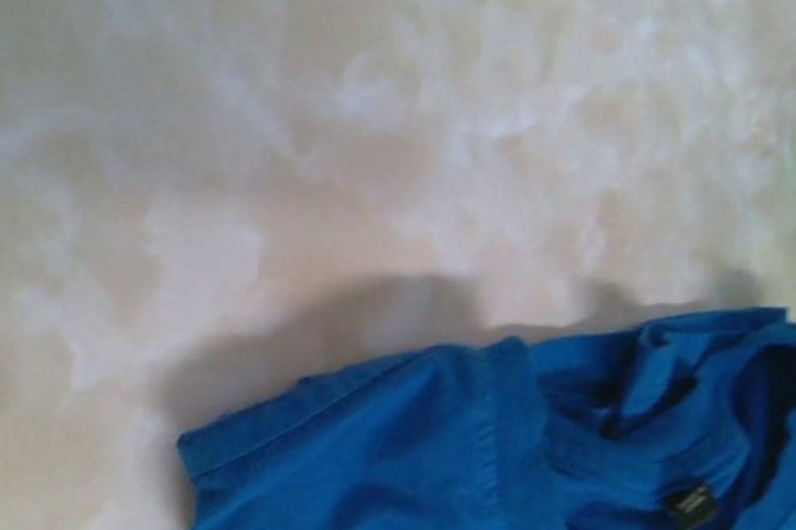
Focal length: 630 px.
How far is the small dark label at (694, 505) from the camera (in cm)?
18.8
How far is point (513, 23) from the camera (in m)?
0.180
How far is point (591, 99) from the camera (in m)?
0.200
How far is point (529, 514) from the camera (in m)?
0.162
